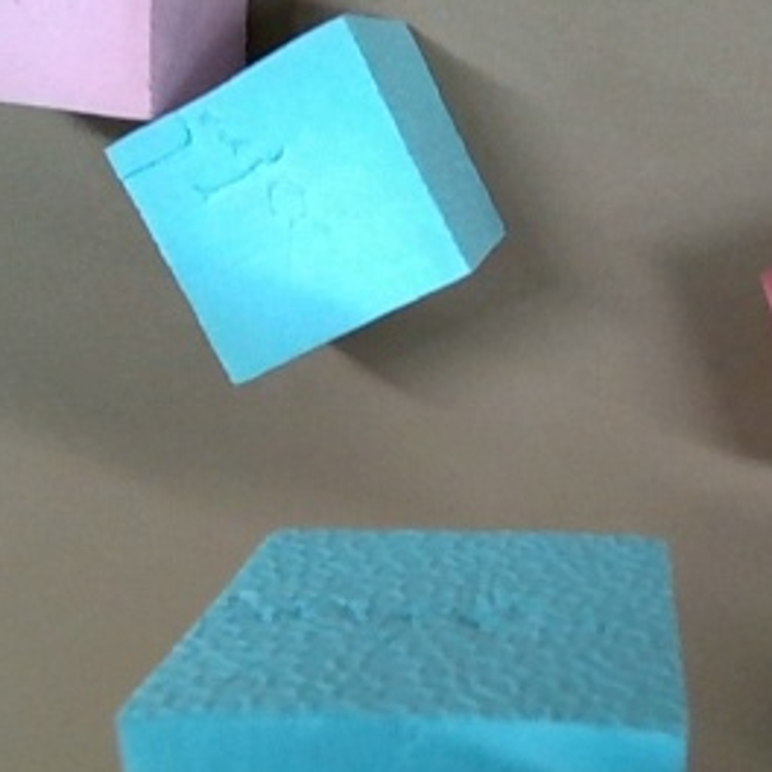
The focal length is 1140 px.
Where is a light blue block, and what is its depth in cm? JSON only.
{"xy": [314, 200], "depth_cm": 24.0}
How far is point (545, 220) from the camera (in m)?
0.293
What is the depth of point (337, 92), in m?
0.233
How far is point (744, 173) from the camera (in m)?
0.282
